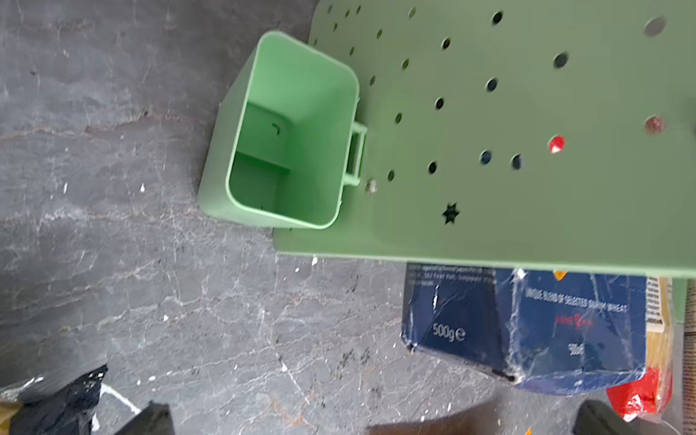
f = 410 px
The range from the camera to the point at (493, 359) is 173mm.
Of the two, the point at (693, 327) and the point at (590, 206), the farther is the point at (693, 327).
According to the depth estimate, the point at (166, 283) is 278mm from the camera.
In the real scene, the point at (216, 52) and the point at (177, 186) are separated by 96mm, point to point.
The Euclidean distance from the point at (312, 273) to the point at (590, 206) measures 241mm.
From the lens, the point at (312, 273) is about 337mm away.
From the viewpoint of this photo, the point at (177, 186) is 284mm away.
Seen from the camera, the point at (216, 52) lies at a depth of 302mm.
